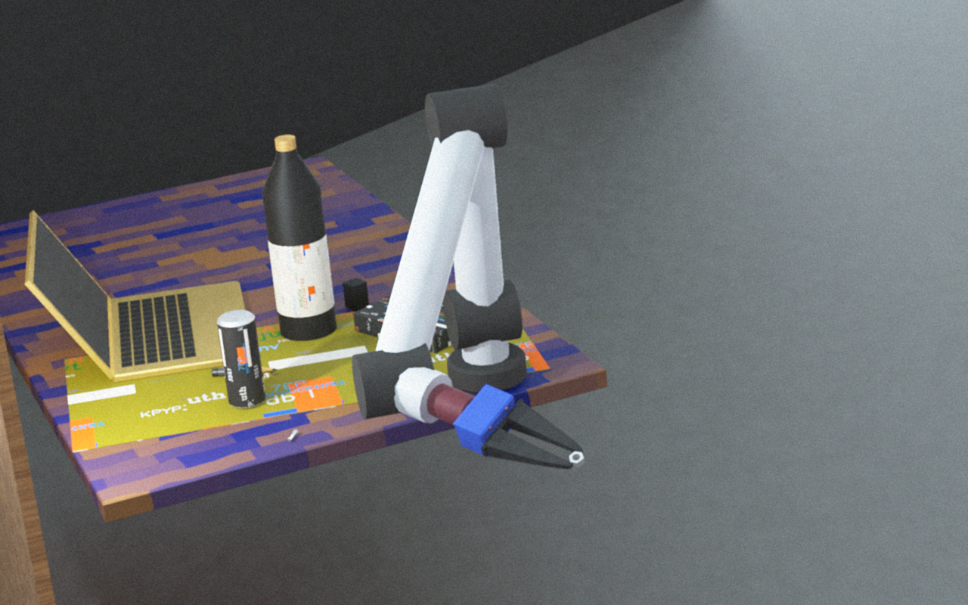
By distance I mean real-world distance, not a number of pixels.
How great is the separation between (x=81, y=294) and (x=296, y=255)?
0.359 metres

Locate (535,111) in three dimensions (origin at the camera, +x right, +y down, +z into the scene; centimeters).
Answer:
(16.8, -62.9, 625.5)

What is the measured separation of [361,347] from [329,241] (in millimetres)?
475

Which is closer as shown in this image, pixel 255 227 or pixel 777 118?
pixel 255 227

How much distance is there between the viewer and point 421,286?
2458mm

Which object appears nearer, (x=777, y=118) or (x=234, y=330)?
(x=234, y=330)

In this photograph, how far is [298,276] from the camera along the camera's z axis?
285.8cm

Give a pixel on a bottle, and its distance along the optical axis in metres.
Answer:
(298, 246), 2.840 metres

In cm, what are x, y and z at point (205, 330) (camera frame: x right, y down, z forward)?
(-43.1, 4.3, 293.9)

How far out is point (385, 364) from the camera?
240.9 cm

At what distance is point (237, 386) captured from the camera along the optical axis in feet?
8.773

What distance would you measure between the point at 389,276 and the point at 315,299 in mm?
265

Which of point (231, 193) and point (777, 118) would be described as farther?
point (777, 118)

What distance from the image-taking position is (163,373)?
9.250ft

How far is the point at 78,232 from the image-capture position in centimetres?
343.9

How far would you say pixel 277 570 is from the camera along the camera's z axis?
3637 mm

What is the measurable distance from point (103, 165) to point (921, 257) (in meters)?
2.266

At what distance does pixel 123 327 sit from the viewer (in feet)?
9.746

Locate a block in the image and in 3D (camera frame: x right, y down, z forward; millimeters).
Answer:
(355, 294), at (-201, -12, 2983)
